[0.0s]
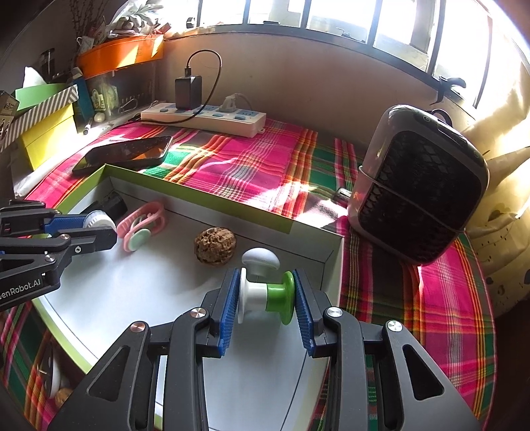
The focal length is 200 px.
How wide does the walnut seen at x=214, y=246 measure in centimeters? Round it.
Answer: Around 3 centimetres, I'd say.
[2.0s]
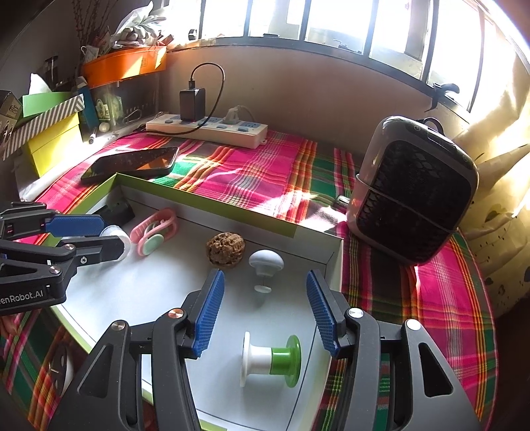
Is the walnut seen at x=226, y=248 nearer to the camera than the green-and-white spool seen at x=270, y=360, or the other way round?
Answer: The green-and-white spool is closest.
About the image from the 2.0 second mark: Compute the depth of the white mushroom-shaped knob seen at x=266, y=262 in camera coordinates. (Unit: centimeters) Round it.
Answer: Somewhere near 14 centimetres.
